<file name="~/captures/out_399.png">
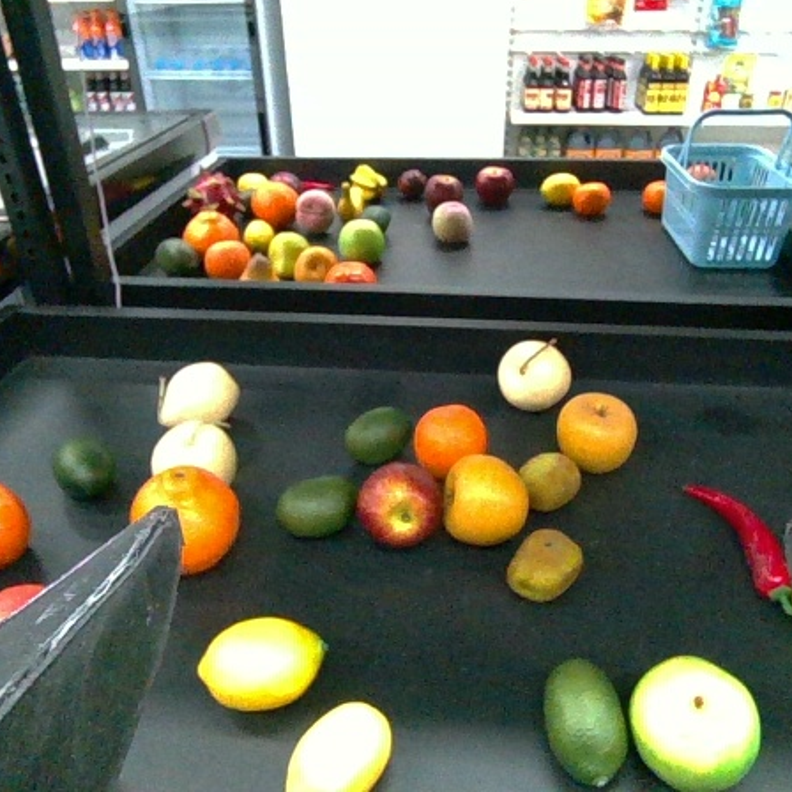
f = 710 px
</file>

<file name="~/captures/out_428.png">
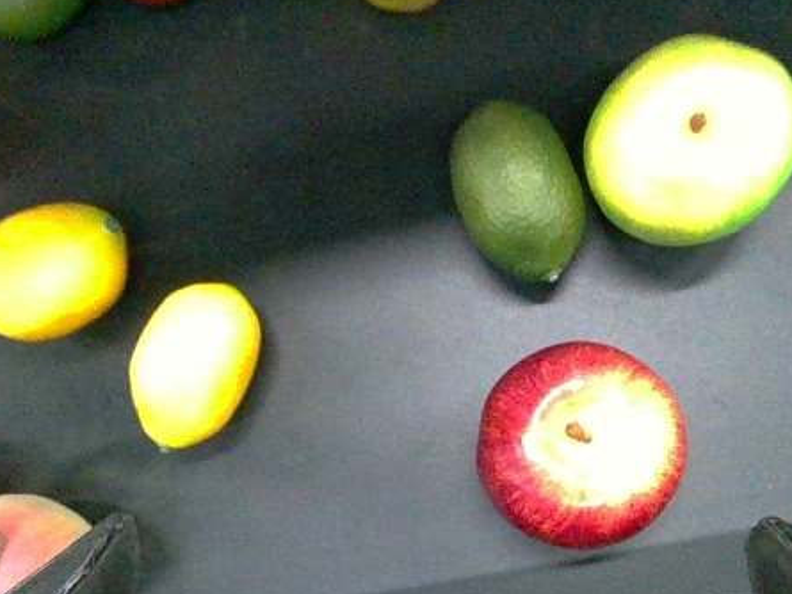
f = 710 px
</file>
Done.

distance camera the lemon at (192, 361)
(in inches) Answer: 12.9 inches
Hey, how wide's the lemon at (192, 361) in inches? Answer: 2.2 inches
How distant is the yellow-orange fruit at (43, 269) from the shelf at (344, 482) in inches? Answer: 7.2 inches
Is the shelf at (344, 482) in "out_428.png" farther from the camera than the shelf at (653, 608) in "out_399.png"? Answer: no
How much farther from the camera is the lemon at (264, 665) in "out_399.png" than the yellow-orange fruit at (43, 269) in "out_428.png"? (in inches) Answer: 6.9 inches
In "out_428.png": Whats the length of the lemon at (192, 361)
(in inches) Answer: 3.3 inches
